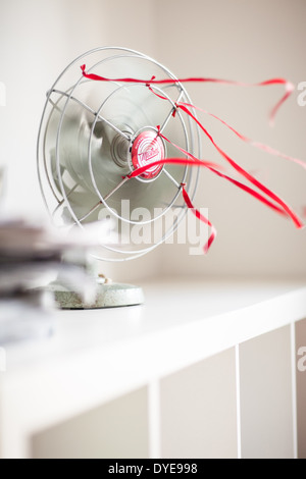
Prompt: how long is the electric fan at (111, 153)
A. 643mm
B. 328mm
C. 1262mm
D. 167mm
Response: B

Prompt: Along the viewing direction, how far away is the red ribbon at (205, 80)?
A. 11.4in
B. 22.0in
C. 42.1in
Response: C

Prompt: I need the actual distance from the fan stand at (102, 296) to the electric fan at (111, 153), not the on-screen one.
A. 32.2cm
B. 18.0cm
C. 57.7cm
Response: B

